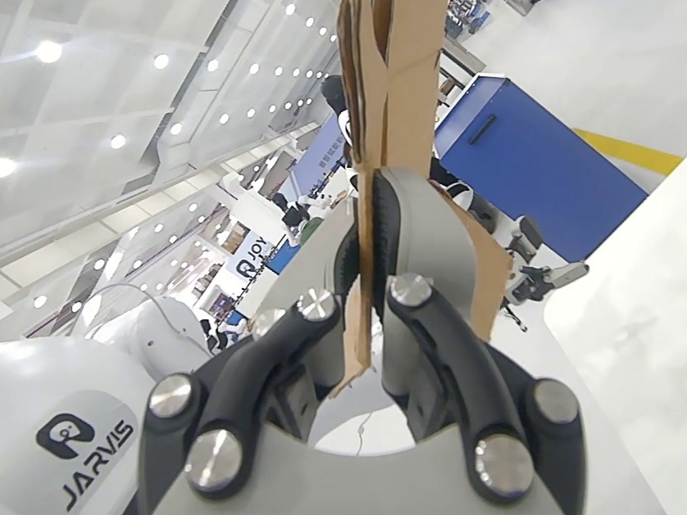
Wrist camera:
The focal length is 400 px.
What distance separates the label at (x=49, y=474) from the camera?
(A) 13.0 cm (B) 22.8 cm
B

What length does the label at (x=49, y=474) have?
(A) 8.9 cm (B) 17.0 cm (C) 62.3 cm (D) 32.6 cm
A

